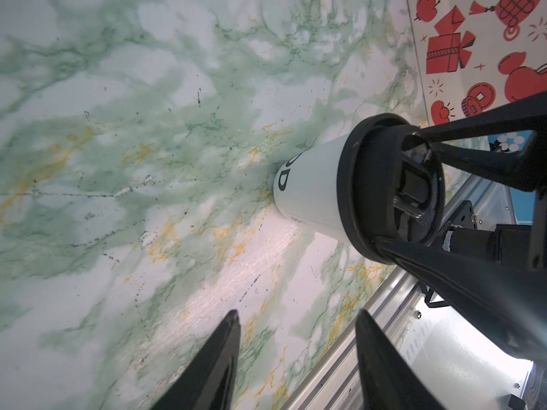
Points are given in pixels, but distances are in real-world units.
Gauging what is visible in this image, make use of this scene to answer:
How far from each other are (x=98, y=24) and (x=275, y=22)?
0.145m

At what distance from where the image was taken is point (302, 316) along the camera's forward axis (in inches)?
9.81

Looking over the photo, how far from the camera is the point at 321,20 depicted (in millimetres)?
245

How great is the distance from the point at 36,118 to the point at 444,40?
1.455ft

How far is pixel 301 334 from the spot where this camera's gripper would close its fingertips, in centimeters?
17.5

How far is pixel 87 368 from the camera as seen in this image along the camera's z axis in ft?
0.571

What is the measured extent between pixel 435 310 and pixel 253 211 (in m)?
0.353

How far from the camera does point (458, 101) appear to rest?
30.1 centimetres

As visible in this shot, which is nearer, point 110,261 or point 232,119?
point 110,261

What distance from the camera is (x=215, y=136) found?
0.202m

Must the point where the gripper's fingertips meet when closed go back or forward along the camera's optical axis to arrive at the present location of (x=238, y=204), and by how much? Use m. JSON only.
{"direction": "forward", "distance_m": 0.117}

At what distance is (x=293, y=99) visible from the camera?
0.234 meters

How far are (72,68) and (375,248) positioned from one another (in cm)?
21.9

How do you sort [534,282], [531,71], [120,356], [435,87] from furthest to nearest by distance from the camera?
1. [435,87]
2. [531,71]
3. [120,356]
4. [534,282]

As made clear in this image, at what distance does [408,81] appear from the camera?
0.320 m

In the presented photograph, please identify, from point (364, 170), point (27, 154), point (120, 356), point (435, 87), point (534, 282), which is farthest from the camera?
point (435, 87)

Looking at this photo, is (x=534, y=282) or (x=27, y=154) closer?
(x=534, y=282)

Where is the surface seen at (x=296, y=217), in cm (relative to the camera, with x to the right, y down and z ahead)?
(2.1, 0.9, 19.6)

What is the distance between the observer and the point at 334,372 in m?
0.272

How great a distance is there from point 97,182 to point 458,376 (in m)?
0.595

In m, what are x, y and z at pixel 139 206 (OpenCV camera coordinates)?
(-0.097, 0.000, 0.181)

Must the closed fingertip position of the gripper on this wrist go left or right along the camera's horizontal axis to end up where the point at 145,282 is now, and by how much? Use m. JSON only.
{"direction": "left", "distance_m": 0.102}

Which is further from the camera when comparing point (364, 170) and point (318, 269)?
point (318, 269)

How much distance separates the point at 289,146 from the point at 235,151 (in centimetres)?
5.7

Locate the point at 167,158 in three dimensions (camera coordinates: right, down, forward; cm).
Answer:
(-8.1, -3.5, 18.7)

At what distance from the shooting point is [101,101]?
0.549 feet

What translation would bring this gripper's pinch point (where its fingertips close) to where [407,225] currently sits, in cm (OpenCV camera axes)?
(6.5, -3.4, 2.4)
